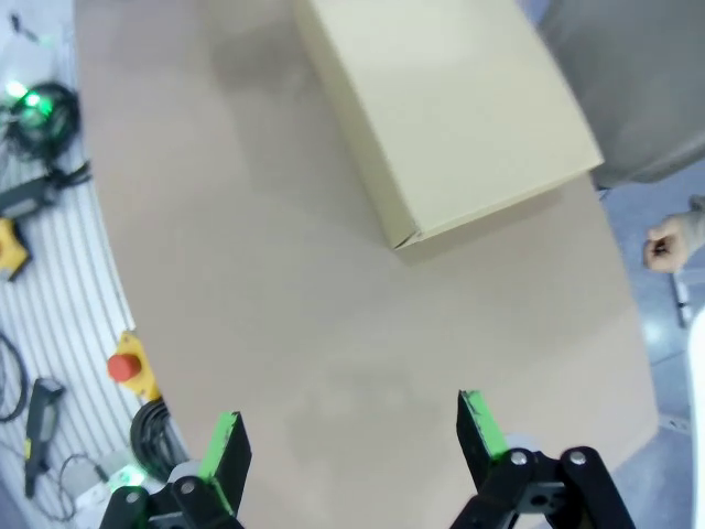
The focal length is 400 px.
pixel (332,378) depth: 42.6 centimetres
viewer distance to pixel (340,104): 41.1 centimetres
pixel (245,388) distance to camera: 42.0 centimetres
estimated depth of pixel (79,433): 52.3 centimetres
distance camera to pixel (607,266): 45.9 centimetres
